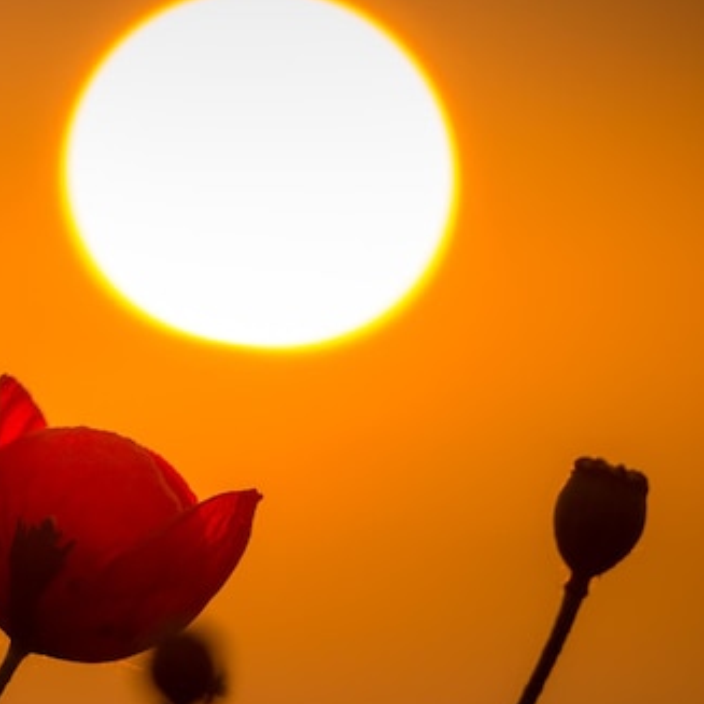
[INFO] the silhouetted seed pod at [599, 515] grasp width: 12 millimetres.
